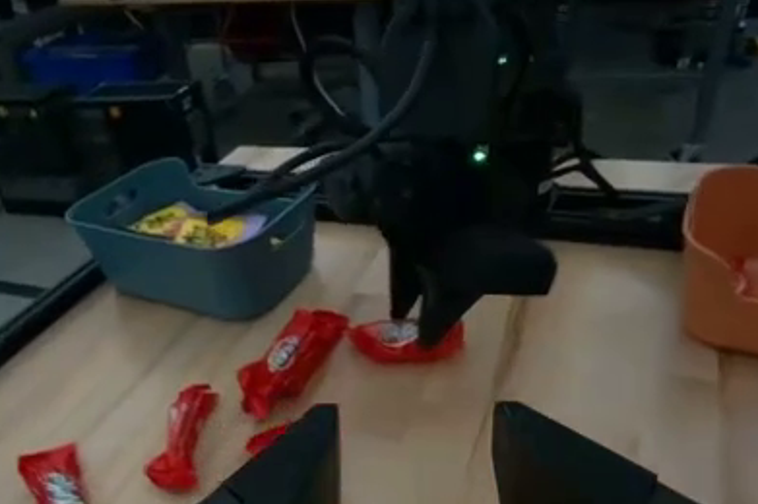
Quick one: the red candy packet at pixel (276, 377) narrower than 6 centimetres? (Y/N)
Y
If you start at the teal bin at pixel (227, 282) and move toward the red candy packet in the picture, do you go down or up?
down
